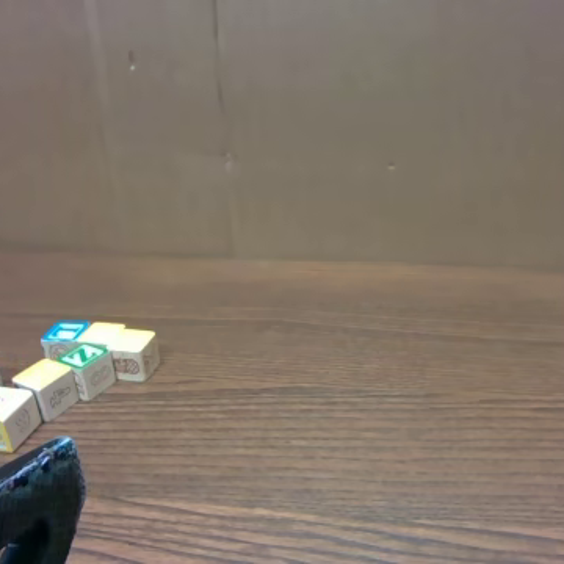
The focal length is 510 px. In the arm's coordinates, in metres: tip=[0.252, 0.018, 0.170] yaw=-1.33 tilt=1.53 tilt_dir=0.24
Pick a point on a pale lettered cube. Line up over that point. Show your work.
Pale lettered cube: at (3, 417)
Spot straight below the gripper: below the image
Offset right in the image ≈ -0.213 m
Offset up in the image ≈ 0.186 m
Image right, in the arm's axes = (cos(yaw), sin(yaw)) = (cos(-1.33), sin(-1.33)) = (0.238, -0.971)
Image up, in the arm's axes = (-sin(yaw), cos(yaw)) = (0.971, 0.238)
Move = offset right × image right + offset up × image up = -0.213 × (0.238, -0.971) + 0.186 × (0.971, 0.238) = (0.130, 0.251) m
Target = tip + move = (0.252, 0.018) + (0.130, 0.251) = (0.382, 0.269) m
Distance to move = √(0.130² + 0.251²) = 0.283 m
Lined up already (within 0.02 m)? 0.283 ≥ 0.02, so no
